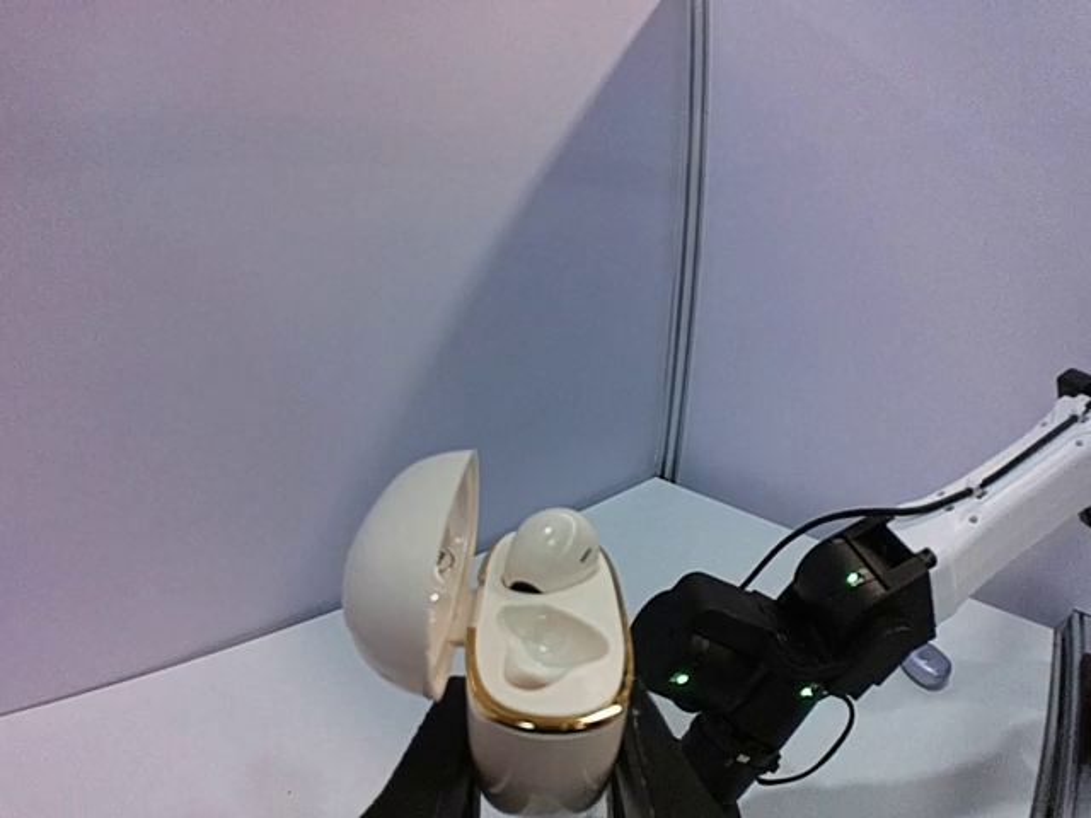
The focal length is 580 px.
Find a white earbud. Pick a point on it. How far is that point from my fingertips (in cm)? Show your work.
Where the fingertips would meet: at (542, 701), depth ≈ 9.3 cm
White earbud: at (554, 546), depth ≈ 8.5 cm
Ahead = object depth - fingertip depth = 8.5 - 9.3 = -0.8 cm
Right of the fingertips ≈ 0.2 cm
Down from the fingertips ≈ -3.1 cm
Total distance = √(ahead² + right² + down²) = √((-0.8)² + 0.2² + (-3.1)²) = 3.2 cm
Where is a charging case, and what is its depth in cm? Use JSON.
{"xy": [548, 655], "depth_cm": 7.0}
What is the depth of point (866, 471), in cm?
77.4
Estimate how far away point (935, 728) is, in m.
0.42
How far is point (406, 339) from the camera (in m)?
0.60
